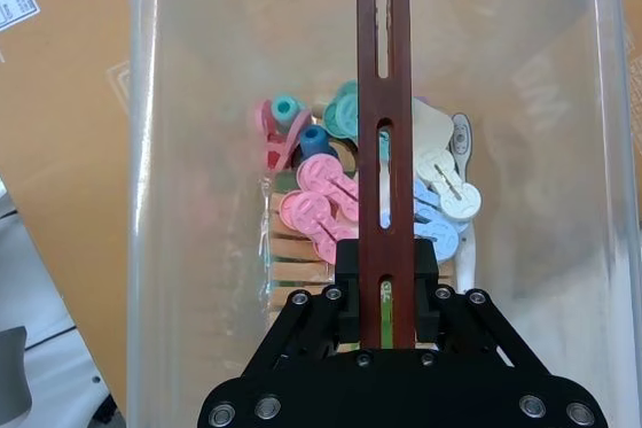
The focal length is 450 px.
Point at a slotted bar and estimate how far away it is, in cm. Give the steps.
Pixel: (384, 98)
Edges: (359, 139), (411, 139)
Span in the image = 411 − 359 = 52 px
Actual span ≈ 1.8 cm
Distance = focal length × actual span / span in the image = 450 × 1.8 / 52 = 15.6 cm
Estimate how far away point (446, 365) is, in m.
0.120
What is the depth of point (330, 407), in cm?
11.0
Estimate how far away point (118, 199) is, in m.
0.429
